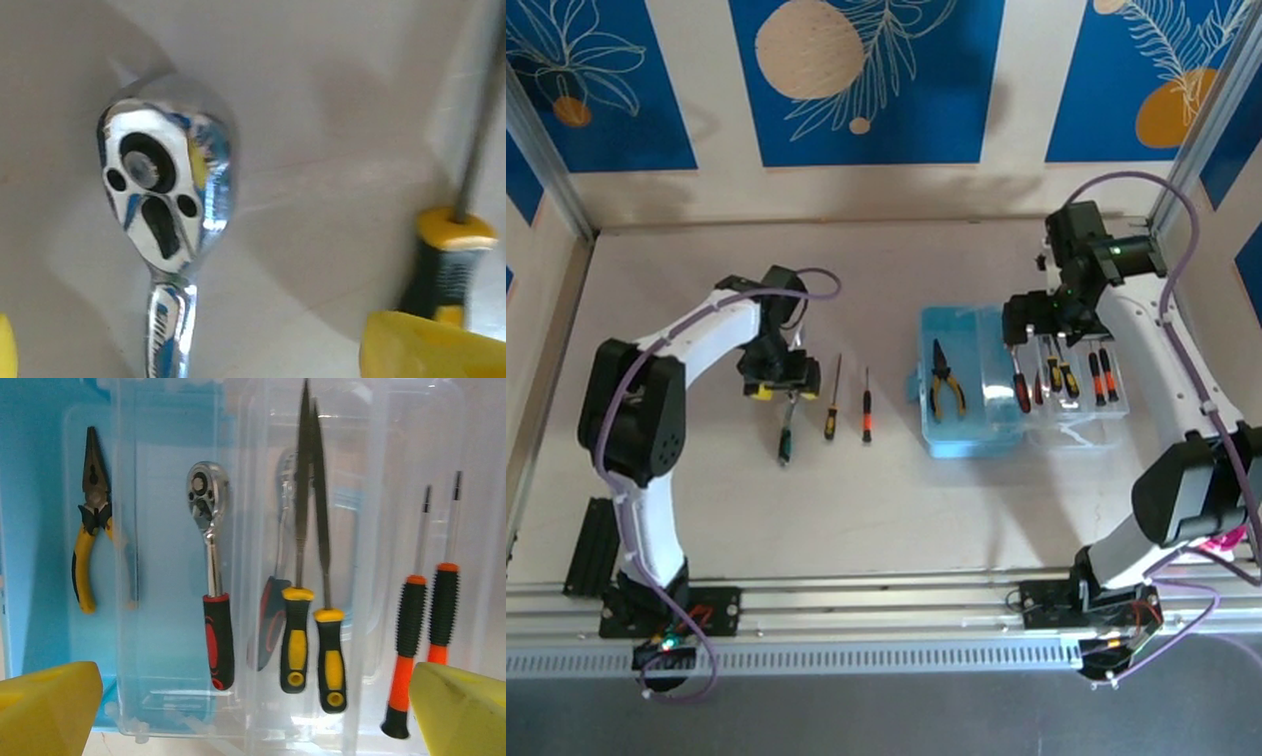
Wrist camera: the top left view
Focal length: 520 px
In this wrist-cam shot, should you move up or down to point straight at the green-handled ratchet seen at 159,181? Answer: Up, in its own frame.
Teleop check — nudging the hand 3 in forward, would it still be short of the yellow-black screwdriver seen at 452,248? Answer: no
How far is the green-handled ratchet seen at 159,181 from me, looking through this camera in inches? Round it. Answer: The camera is 4 in from the green-handled ratchet seen at 159,181.
